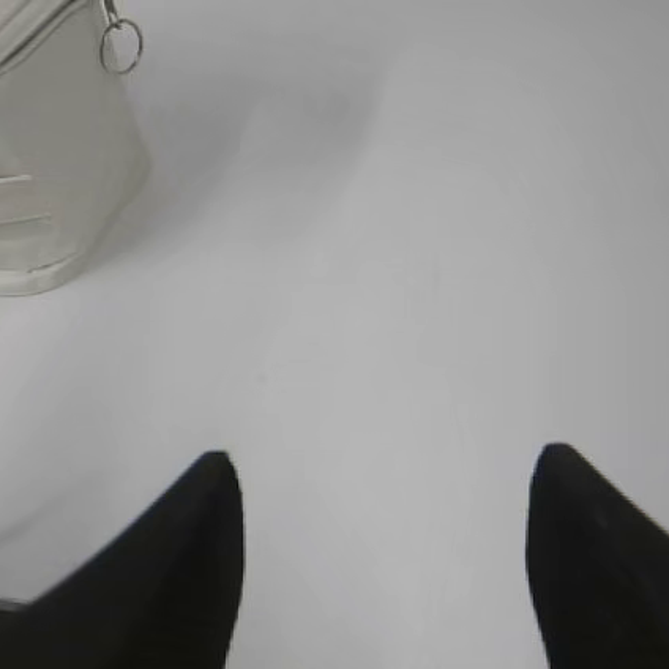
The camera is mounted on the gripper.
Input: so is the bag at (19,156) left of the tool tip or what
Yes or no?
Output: yes
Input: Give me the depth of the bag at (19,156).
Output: Roughly 361 millimeters.
